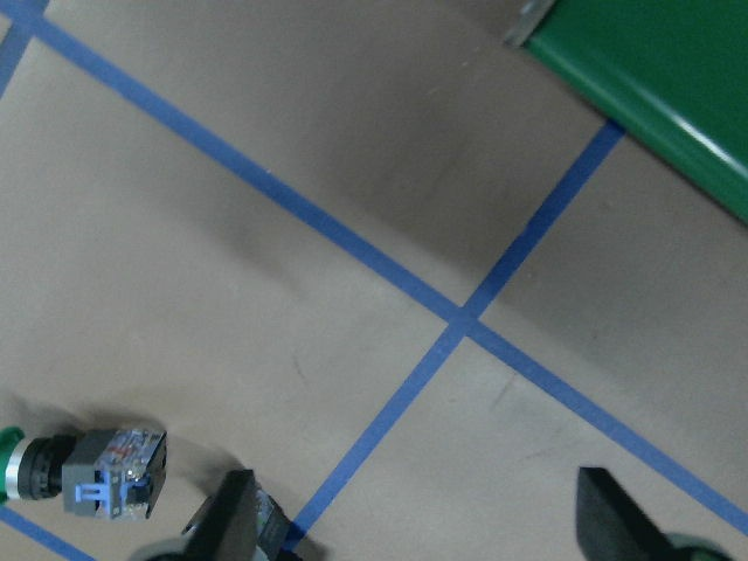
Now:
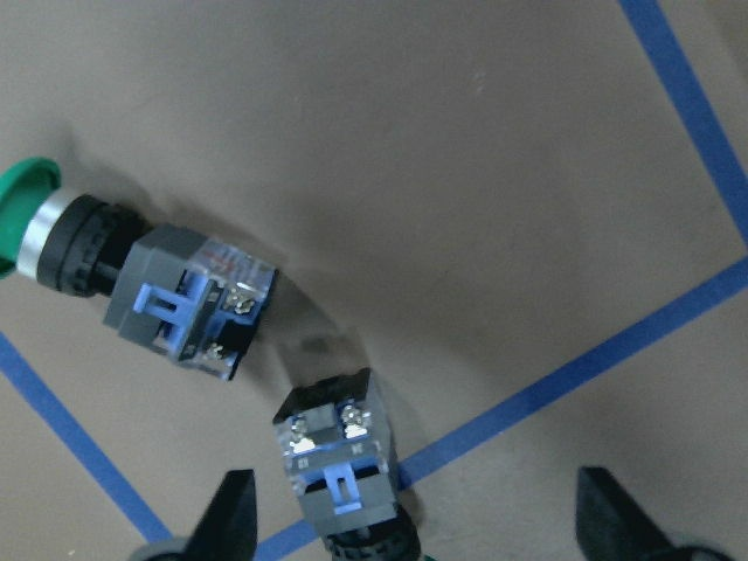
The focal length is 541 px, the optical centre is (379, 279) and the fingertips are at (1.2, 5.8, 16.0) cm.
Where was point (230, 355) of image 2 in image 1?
[143, 505]
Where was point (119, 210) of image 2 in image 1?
[55, 441]
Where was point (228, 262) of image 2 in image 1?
[125, 449]
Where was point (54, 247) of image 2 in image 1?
[22, 479]
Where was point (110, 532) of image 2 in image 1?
out of view
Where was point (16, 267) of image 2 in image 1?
[8, 496]
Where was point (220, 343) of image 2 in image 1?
[130, 502]
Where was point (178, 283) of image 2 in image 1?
[94, 478]
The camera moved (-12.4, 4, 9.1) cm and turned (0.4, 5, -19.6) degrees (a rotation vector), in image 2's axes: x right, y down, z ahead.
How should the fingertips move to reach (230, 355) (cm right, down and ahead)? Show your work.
Same point in image 1: (143, 505)
Lens distortion: small
With the camera's turn undone = (143, 505) rotated by (-0.4, -5, 19.6) degrees = (17, 415)
Parallax in x = 17 - 230 = -213 px
Pixels from centre = 17 - 379 = -362 px
Depth = (focal length * move right - pixels from centre * move ahead) / parallax = (541 * (-12.4) - (-362) * 9.1) / (-213) = (-6708.4 - (-3294.2)) / (-213) = -3414.2 / (-213) = 16.0 cm
Right of the camera = (x - centre x) * depth / focal length = (230 - 379) * 16.0 / 541 = -4.4 cm
Down from the camera = (y - centre y) * depth / focal length = (355 - 279) * 16.0 / 541 = 2.2 cm
From the fingertips = (right, down, depth) - fingertips = (-4.4, 2.2, 16.0) - (1.2, 5.8, 16.0) = (-5.6, -3.6, 0.0) cm
Would the fingertips close on that exact spot? no
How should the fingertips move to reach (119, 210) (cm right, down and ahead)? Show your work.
Same point in image 1: (55, 441)
Lens distortion: small
With the camera's turn undone = (55, 441) rotated by (-0.4, -5, 19.6) degrees = (-52, 321)
Parallax in x = -52 - 119 = -171 px
Pixels from centre = -52 - 379 = -431 px
Depth = (focal length * move right - pixels from centre * move ahead) / parallax = (541 * (-12.4) - (-431) * 9.1) / (-171) = (-6708.4 - (-3922.1)) / (-171) = -2786.3 / (-171) = 16.3 cm
Right of the camera = (x - centre x) * depth / focal length = (119 - 379) * 16.3 / 541 = -7.8 cm
Down from the camera = (y - centre y) * depth / focal length = (210 - 279) * 16.3 / 541 = -2.1 cm
From the fingertips = (right, down, depth) - fingertips = (-7.8, -2.1, 16.3) - (1.2, 5.8, 16.0) = (-9.0, -7.9, 0.3) cm
Would the fingertips close on that exact spot? no
